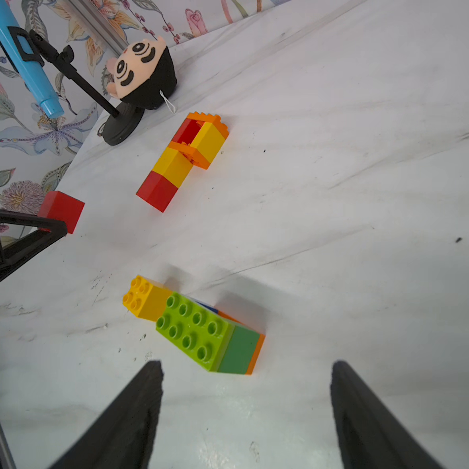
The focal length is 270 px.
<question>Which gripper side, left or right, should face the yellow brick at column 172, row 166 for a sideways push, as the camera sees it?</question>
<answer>left</answer>
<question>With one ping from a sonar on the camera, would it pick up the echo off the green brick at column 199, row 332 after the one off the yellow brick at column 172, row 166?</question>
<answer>no</answer>
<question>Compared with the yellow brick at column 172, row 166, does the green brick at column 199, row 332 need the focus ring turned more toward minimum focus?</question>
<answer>yes</answer>
